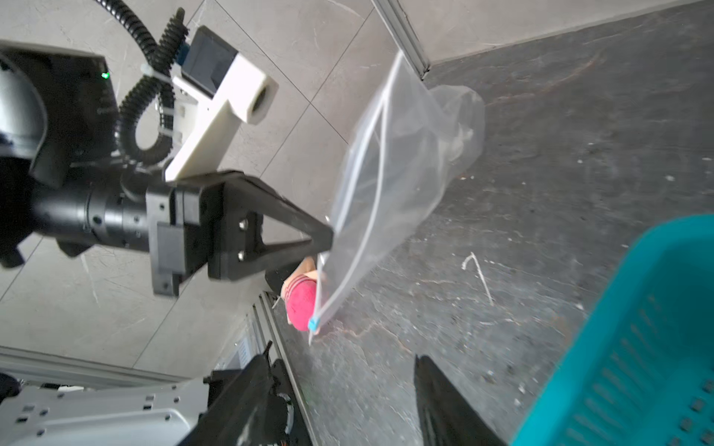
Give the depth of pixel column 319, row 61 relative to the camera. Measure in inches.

22.6 inches.

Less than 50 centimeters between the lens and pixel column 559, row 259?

Yes.

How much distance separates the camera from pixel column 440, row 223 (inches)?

15.5 inches.

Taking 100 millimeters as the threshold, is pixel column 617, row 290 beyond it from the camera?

Yes.

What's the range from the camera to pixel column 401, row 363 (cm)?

33.6 centimeters.

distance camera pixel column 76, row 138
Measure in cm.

15.6 centimeters.

